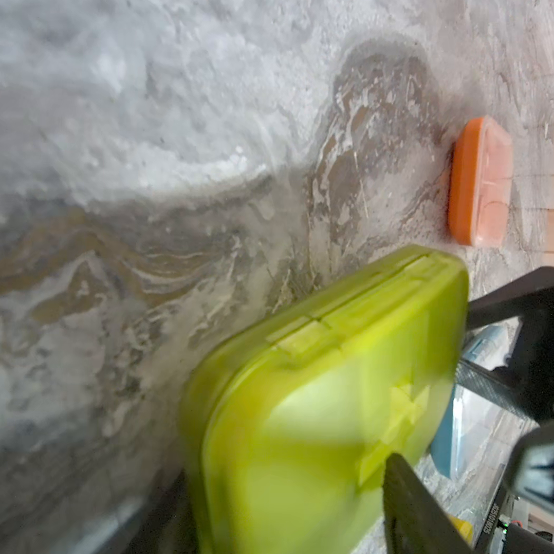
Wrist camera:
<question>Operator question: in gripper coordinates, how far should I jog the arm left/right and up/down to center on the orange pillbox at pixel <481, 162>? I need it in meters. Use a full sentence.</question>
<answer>To line the gripper up with the orange pillbox at pixel <481, 162> in its own frame, it should move 0.102m right and 0.050m up.</answer>
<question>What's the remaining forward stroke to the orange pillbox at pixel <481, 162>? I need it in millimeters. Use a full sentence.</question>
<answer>The fingertips would draw even with the orange pillbox at pixel <481, 162> after a forward move of 135mm.</answer>
